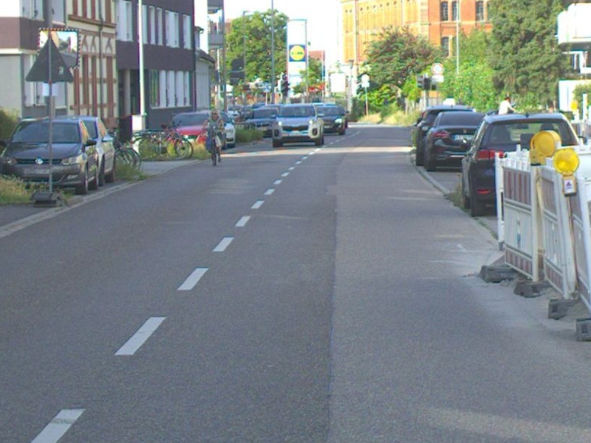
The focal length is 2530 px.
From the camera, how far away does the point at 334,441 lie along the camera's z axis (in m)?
11.9

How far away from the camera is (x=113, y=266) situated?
983 inches

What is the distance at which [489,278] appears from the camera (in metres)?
23.1

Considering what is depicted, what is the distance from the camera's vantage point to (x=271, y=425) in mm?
12352

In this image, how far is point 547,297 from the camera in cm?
2082

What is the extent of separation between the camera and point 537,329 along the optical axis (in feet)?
58.5

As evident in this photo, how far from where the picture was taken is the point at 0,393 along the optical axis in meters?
14.1

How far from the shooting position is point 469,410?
1304cm
